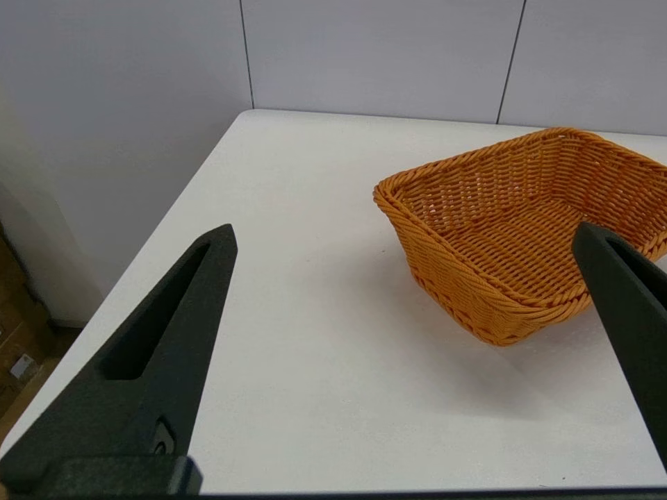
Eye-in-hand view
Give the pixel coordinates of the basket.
column 546, row 230

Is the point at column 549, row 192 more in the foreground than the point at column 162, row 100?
Yes.

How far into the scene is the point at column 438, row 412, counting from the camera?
31.5 centimetres.

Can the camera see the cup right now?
No.

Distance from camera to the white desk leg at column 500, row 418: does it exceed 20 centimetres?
I'd need a view that shows the white desk leg, and this one doesn't.

